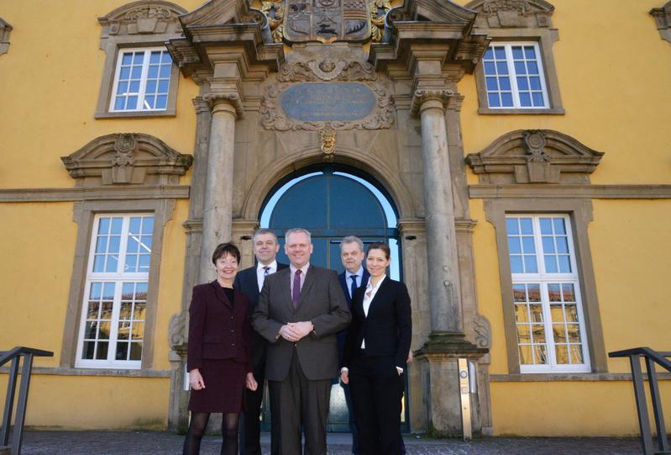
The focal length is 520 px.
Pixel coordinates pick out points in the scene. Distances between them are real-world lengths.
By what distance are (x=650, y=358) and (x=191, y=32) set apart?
7.27 m

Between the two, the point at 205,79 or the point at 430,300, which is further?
the point at 205,79

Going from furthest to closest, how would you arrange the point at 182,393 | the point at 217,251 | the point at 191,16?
the point at 191,16 > the point at 182,393 > the point at 217,251

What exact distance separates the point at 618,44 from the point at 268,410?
8263 mm

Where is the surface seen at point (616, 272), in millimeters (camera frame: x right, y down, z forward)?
(4143, 655, 7707)

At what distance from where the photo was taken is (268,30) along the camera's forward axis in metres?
8.78

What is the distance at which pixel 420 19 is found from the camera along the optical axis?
326 inches

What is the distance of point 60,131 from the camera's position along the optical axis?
8602mm

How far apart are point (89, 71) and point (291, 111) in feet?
12.0

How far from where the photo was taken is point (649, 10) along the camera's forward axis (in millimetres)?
9125

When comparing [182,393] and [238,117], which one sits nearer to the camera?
[182,393]

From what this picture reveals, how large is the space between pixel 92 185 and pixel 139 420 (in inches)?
143

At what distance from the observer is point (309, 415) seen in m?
3.43

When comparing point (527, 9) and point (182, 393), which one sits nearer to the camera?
point (182, 393)

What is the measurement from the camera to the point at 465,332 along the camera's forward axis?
24.0 ft

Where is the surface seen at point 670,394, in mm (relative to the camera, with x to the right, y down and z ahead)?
(4679, 2334, 7309)

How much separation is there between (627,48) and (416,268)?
5422 mm

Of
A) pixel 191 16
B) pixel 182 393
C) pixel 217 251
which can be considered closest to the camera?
pixel 217 251

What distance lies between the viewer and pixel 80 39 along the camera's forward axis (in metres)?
9.21

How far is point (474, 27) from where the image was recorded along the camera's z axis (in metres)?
9.05

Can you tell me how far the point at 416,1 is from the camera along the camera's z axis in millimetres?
8203

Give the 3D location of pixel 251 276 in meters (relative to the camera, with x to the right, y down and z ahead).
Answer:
(-0.70, 0.40, 4.34)

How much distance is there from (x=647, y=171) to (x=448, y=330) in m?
4.26
